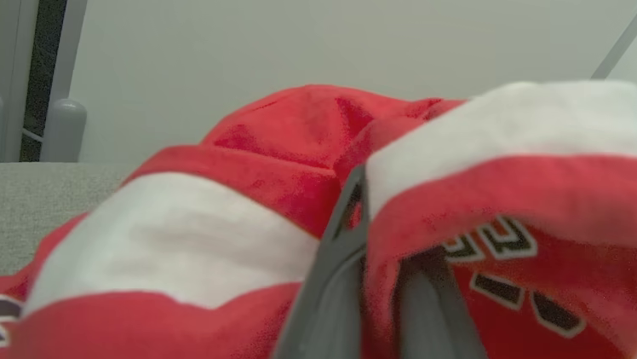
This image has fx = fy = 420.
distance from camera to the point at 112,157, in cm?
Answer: Around 61.2 cm.
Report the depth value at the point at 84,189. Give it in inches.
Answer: Around 11.6 in.
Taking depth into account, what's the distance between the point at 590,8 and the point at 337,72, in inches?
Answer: Around 23.8 in.
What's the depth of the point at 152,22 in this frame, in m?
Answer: Around 0.513 m.
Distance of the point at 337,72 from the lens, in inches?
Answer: Around 26.0 in.
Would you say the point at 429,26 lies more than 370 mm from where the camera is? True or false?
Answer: True.
